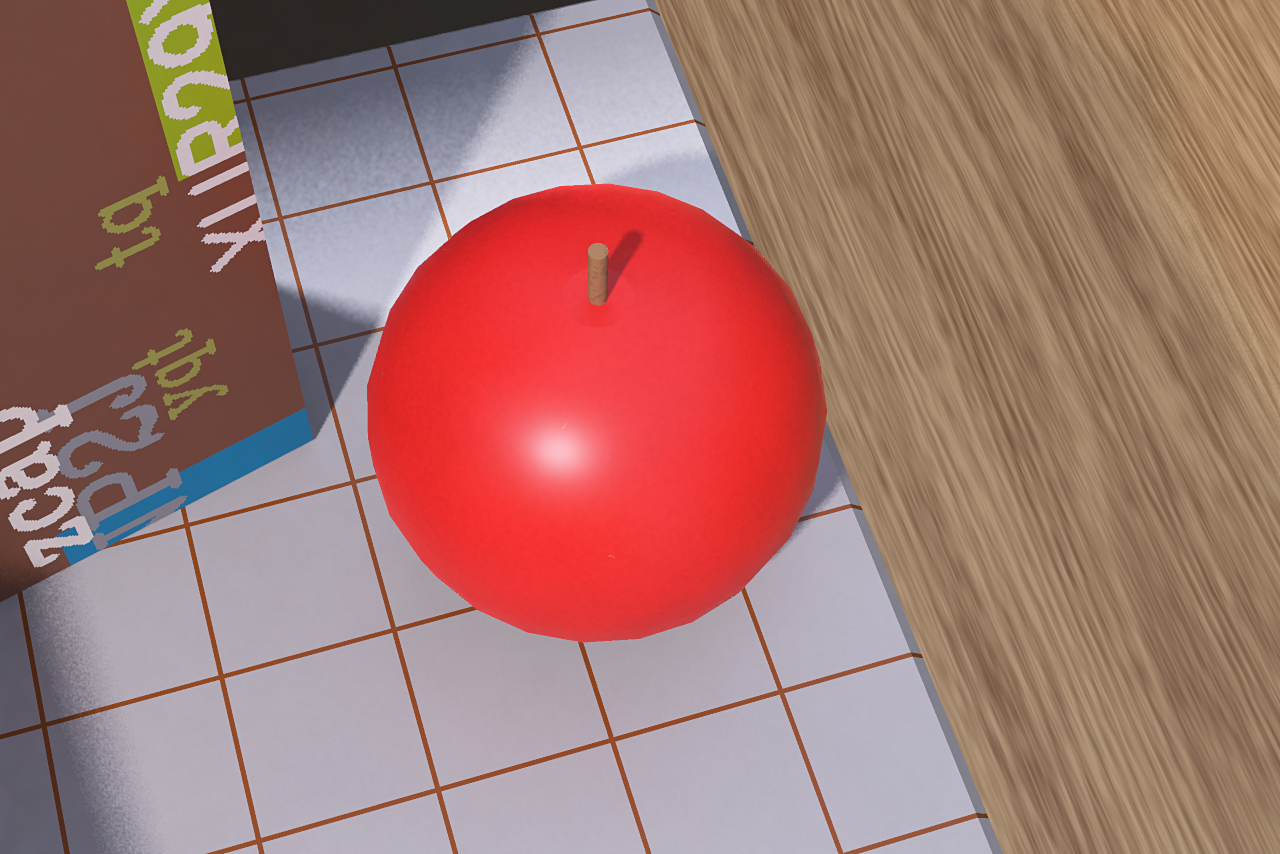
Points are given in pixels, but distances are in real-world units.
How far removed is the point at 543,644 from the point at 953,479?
1030 mm

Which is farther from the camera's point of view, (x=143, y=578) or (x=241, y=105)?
(x=241, y=105)

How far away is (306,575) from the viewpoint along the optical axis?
0.30 meters

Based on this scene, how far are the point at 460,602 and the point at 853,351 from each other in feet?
3.50

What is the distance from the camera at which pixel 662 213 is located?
27.1 centimetres

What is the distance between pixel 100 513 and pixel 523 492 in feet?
0.24

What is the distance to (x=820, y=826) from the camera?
28.5cm

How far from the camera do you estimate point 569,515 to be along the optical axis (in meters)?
0.26

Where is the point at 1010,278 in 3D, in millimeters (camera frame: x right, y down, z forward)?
(249, -100, 1382)

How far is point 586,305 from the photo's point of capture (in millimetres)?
258

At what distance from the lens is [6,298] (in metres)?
0.25

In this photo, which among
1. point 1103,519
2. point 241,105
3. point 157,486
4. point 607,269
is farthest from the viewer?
point 1103,519

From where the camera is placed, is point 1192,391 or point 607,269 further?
point 1192,391

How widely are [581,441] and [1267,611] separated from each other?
1.09 m

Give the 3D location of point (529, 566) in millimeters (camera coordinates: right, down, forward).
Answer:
(-14, 18, 261)

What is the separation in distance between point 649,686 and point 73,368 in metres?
0.09

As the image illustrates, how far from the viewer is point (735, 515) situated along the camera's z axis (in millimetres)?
262

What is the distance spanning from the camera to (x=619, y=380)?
0.834 ft

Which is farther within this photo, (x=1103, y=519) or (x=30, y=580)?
(x=1103, y=519)

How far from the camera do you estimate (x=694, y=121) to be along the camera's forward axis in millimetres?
345

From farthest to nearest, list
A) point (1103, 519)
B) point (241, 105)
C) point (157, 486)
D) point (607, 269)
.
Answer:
point (1103, 519) > point (241, 105) > point (157, 486) > point (607, 269)

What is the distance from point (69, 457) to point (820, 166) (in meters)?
1.18

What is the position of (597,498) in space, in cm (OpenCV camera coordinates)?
(-0.5, 0.9, 25.5)
